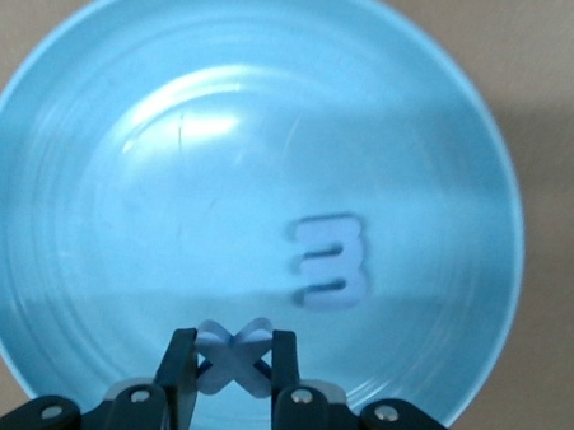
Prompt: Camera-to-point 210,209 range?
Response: About 7.6 inches.

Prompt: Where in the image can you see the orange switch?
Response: Not in frame.

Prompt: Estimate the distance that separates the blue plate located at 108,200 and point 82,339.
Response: About 2.4 inches.

